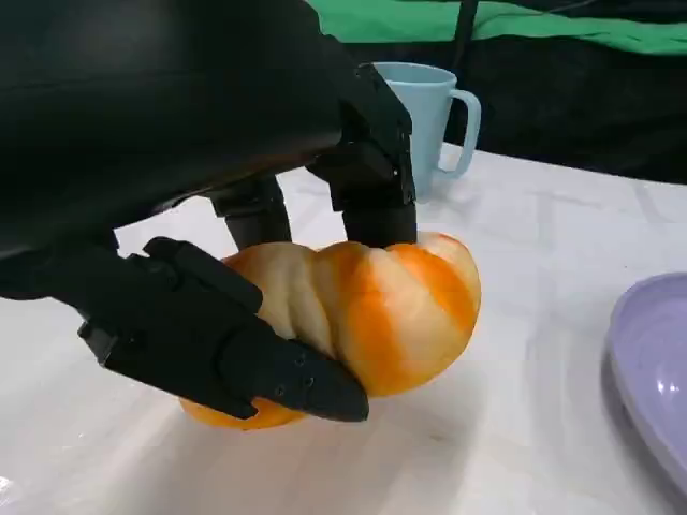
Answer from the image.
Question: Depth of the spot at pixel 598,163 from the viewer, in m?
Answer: 0.63 meters

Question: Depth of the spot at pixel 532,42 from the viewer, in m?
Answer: 0.59 meters

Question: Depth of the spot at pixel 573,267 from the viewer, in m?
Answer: 0.30 meters

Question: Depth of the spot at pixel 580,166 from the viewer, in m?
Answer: 0.64 meters

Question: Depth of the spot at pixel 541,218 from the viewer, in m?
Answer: 0.36 meters

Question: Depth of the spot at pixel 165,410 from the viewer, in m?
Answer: 0.19 meters

